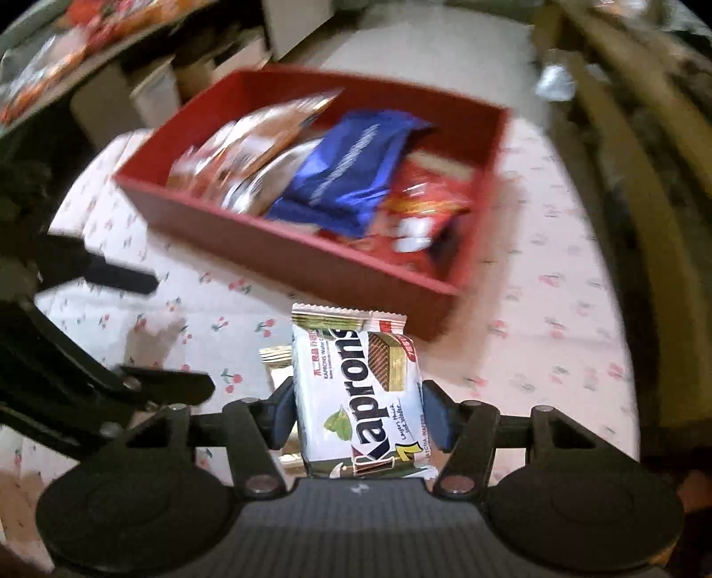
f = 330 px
Prompt: need distance the spot at pixel column 74, row 322 to the spot at pixel column 557, row 84
(in cm) Just the number.
Response: 101.0

Prompt: Estimate depth: the blue pack located at column 352, row 174. (in cm) Just the number.
Response: 18.2

Prompt: 10 cm — is the spot at pixel column 341, row 115 closer than that to the camera? True or false?
Response: false

Prompt: The spot at pixel column 227, row 331 — depth in cm? Just the number.
Response: 21.5

Prompt: Say the depth of the spot at pixel column 347, row 250. (in cm) Just the number.
Response: 15.5

Prompt: Need the closer of the spot at pixel column 74, row 322 and the spot at pixel column 557, row 84 to the camera.
Response: spot at pixel column 74, row 322

